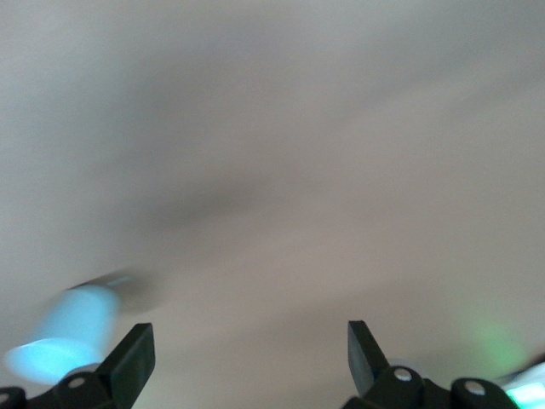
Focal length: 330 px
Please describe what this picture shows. Two black gripper fingers are seen against a blurred greyish background, with a bright blue, roughly cylindrical object at the lower left and a green glow at the lower right.
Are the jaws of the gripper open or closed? The jaws of the gripper are open.
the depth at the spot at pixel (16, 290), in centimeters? 39.6
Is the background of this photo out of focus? Yes, it is.
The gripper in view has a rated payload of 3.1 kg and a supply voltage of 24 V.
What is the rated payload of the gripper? 3.1 kg
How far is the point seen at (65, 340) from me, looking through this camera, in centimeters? 30.5
